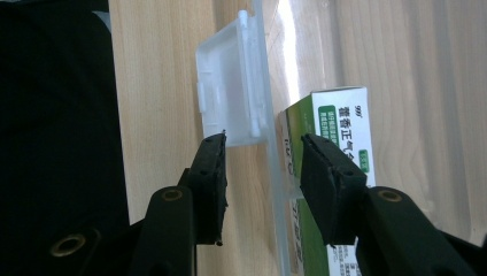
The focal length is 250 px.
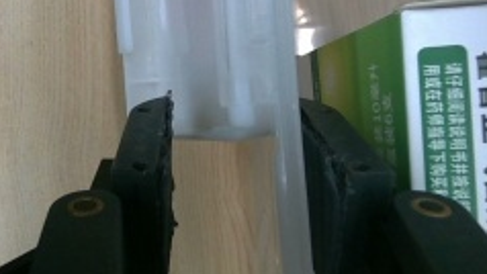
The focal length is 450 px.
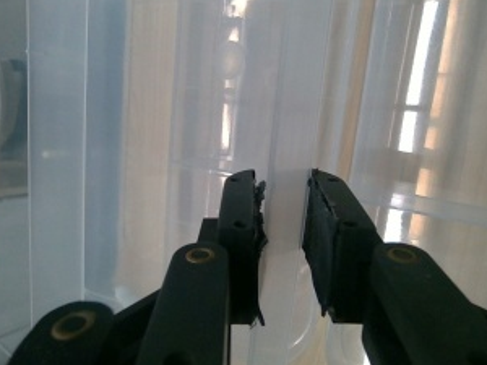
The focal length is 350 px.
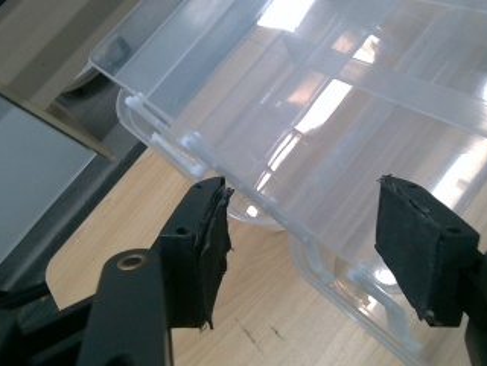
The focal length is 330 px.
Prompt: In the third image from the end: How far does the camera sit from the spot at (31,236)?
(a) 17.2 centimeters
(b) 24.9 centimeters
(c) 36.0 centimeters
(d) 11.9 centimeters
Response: (a)

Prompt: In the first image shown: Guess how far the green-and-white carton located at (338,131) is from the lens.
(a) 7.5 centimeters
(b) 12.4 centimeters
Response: (b)

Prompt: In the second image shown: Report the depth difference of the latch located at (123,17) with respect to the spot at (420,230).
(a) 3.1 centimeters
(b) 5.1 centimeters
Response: (b)

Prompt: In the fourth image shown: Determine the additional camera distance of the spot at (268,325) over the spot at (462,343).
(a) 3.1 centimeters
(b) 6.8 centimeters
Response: (b)

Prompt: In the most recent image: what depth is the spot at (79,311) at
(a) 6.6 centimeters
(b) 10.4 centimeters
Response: (a)

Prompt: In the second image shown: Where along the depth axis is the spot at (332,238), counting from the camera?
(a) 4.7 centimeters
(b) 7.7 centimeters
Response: (b)

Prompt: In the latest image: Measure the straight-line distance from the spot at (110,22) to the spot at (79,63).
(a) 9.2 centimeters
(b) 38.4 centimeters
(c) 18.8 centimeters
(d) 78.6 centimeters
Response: (c)

